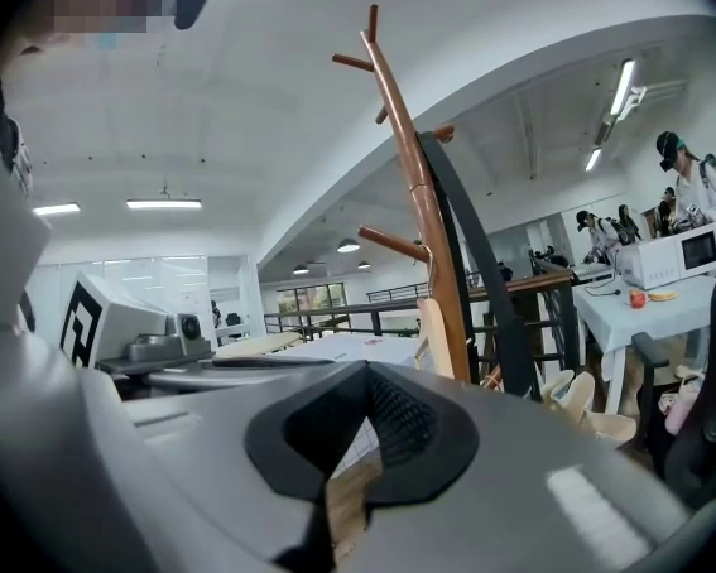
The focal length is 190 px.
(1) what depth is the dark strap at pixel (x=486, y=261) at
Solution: 18.8 centimetres
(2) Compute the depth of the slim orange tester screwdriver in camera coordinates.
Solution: No slim orange tester screwdriver in view, so I can't say.
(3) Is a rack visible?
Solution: yes
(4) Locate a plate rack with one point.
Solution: I don't see a plate rack.
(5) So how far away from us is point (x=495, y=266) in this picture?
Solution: 18.7 centimetres
